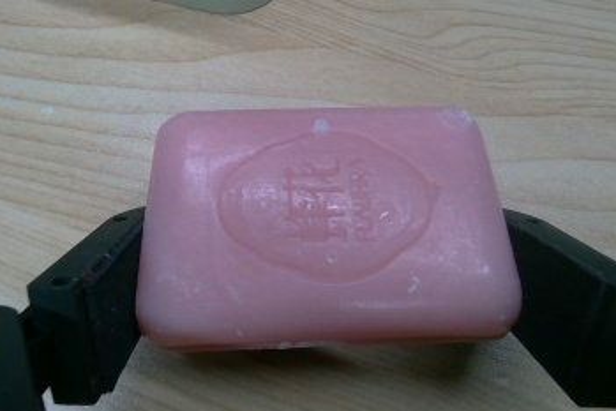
Does the width of the pink soap bar exceed 3 cm? Answer: yep
What would a ruler say the pink soap bar is, lengthwise in cm? Answer: 7.0 cm
